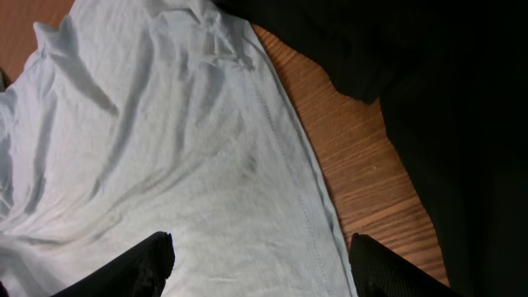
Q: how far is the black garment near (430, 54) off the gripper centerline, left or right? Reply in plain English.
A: The sideways correction needed to align the end effector with the black garment near (430, 54) is 3.2 inches right.
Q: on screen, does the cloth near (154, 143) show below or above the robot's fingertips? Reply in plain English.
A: The cloth near (154, 143) appears above the robot's fingertips in the photo.
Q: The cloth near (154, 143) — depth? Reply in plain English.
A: The cloth near (154, 143) is at a depth of 10.5 inches.
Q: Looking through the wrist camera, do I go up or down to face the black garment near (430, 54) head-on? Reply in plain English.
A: In the gripper's camera frame, the direction toward the black garment near (430, 54) is up.
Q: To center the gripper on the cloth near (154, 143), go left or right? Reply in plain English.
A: The cloth near (154, 143) is positioned to the gripper's left.
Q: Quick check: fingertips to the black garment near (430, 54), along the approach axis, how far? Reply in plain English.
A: Measured along the approach axis, the fingertips are short of the black garment near (430, 54) by 2.5 inches.
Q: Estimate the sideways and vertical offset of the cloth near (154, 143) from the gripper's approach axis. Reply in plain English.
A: To center the cloth near (154, 143) on the tool axis, the gripper moves 4.2 inches left and 1.4 inches down.
